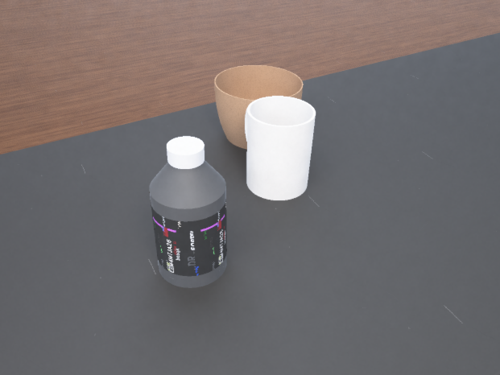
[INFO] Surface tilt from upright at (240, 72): 1°
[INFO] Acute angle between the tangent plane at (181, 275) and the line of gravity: 1°
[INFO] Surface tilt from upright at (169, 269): 1°
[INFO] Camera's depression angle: 35°
